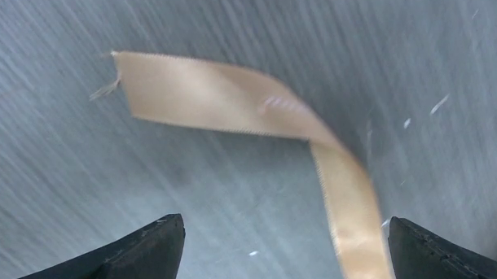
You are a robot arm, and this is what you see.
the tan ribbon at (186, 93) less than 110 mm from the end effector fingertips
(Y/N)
Y
